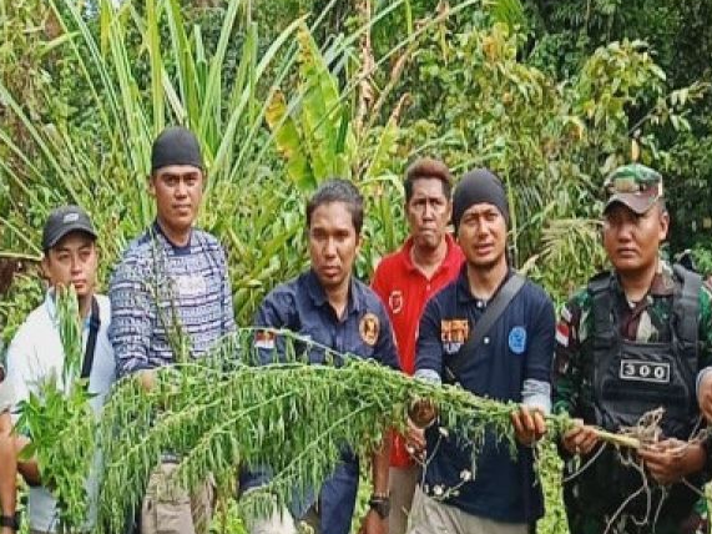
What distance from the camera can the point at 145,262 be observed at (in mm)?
3932

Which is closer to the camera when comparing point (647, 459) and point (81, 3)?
point (647, 459)

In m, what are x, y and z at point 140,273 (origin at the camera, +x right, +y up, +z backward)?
(-0.66, -0.02, -3.91)

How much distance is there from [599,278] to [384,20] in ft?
16.7

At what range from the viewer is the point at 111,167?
6660 mm

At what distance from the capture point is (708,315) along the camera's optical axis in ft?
11.7

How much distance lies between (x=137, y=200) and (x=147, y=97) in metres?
0.85

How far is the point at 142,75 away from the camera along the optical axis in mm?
7725

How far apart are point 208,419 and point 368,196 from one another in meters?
3.10

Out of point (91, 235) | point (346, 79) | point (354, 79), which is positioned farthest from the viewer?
point (346, 79)

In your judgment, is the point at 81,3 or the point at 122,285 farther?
the point at 81,3

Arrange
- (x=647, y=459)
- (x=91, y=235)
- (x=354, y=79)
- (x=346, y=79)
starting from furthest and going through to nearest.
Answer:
(x=346, y=79) > (x=354, y=79) > (x=91, y=235) > (x=647, y=459)

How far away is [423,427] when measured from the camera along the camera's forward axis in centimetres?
365

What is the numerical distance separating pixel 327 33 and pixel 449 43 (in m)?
2.44

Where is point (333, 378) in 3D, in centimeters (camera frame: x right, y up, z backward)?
(-6, -30, -342)

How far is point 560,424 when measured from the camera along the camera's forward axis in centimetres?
341

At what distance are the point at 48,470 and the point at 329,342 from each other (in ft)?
3.05

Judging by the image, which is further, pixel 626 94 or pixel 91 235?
pixel 626 94

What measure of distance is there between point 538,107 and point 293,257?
213 cm

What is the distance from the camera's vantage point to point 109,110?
22.2ft

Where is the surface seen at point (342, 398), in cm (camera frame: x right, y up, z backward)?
(-4, -36, -345)

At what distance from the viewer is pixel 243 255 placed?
6.25 meters

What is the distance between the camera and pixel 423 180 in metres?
4.44
